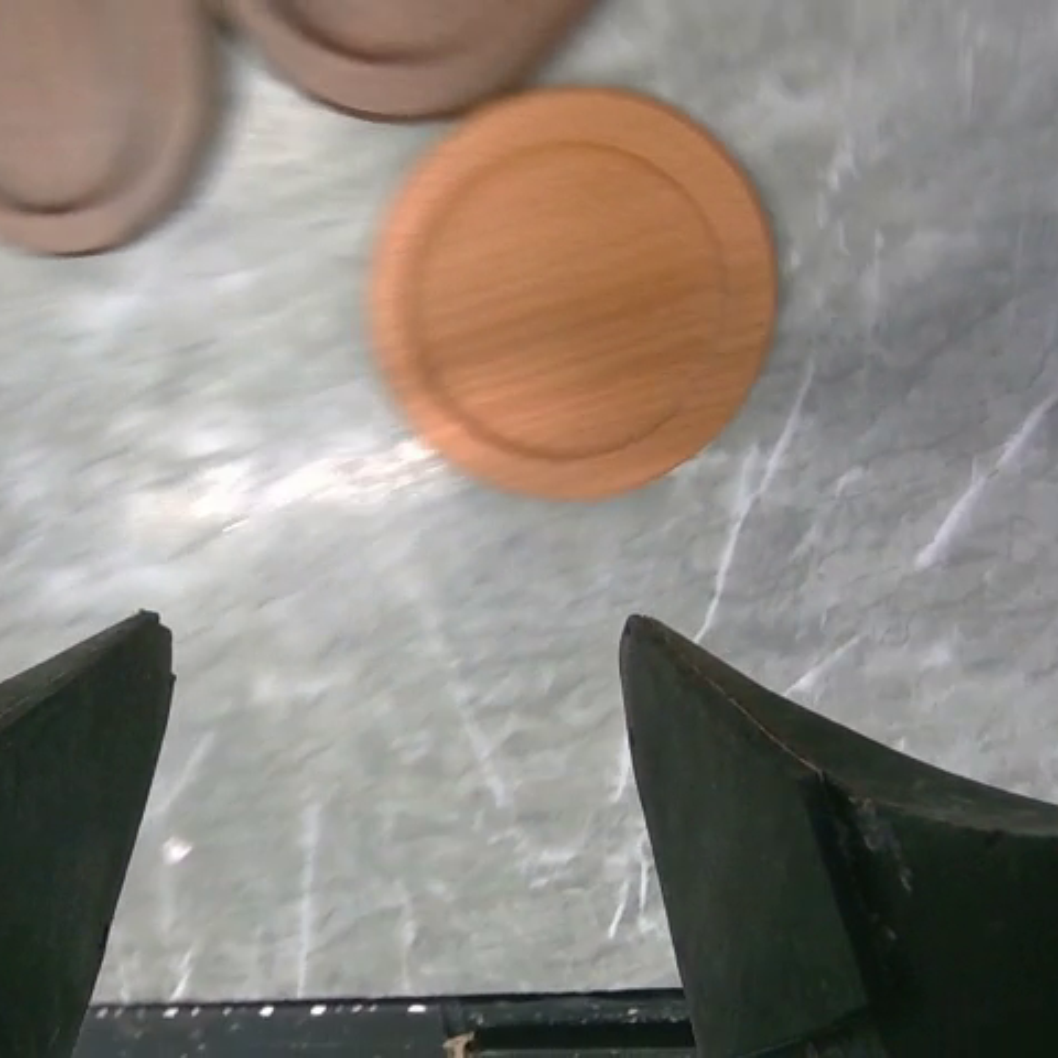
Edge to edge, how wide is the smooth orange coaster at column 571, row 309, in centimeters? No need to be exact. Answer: 9 cm
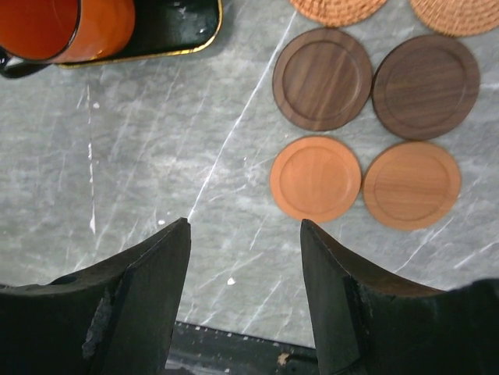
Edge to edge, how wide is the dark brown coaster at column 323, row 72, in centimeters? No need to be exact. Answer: 9 cm
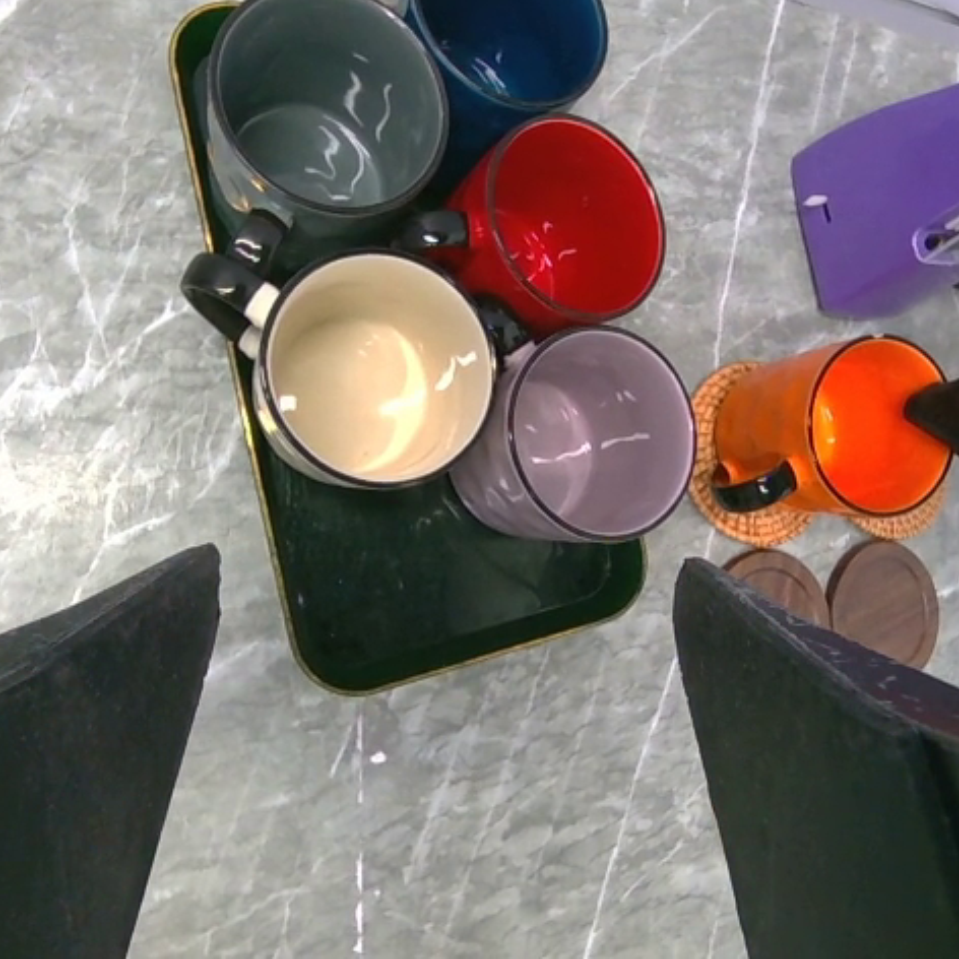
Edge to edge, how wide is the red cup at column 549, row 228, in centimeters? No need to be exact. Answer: 9 cm
